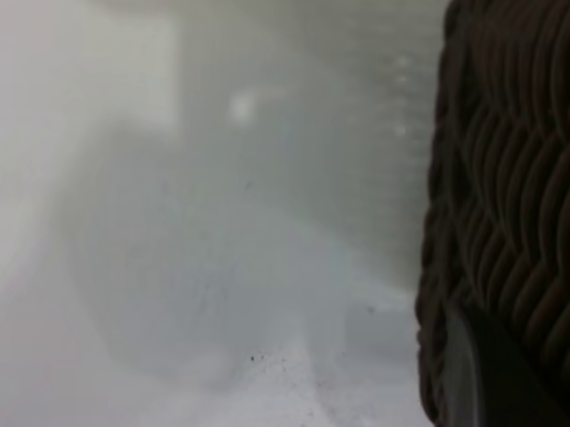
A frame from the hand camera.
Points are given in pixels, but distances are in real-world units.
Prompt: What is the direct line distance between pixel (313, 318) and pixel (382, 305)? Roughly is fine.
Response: Around 3 centimetres.

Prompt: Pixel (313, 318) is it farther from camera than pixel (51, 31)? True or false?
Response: True.

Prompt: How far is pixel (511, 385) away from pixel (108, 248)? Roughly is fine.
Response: Close to 14 centimetres.

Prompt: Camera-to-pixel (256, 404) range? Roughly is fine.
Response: Roughly 22 centimetres from the viewpoint.

